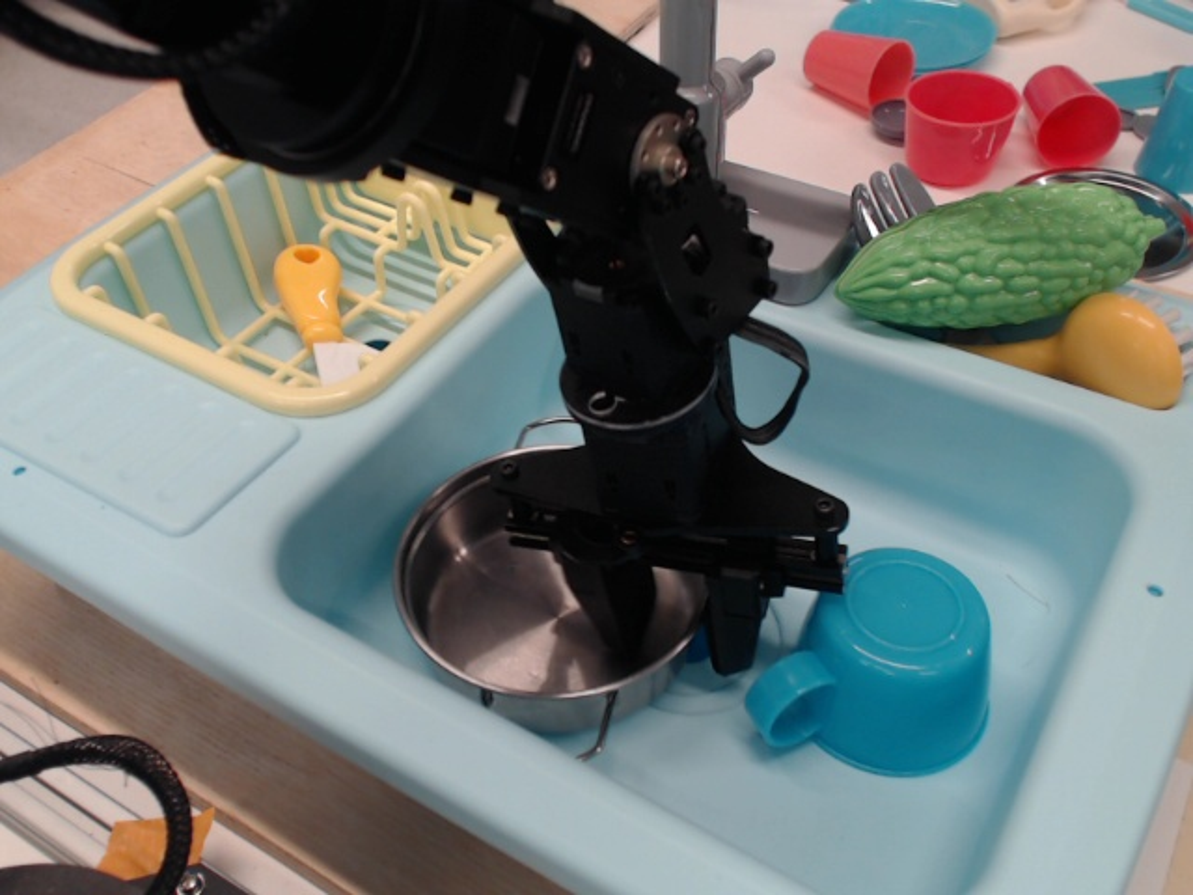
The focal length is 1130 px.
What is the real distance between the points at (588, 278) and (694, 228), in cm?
2.9
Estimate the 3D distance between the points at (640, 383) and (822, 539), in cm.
7.4
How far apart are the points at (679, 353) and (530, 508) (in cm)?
8.9
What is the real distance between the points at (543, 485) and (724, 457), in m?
0.052
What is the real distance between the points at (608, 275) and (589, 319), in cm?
1.2
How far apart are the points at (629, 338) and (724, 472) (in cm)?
7.1
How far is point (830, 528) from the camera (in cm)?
29.6
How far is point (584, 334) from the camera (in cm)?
26.9
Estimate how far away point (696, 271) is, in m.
0.249
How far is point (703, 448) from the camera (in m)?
0.299
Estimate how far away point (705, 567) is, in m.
0.326
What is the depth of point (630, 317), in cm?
25.4
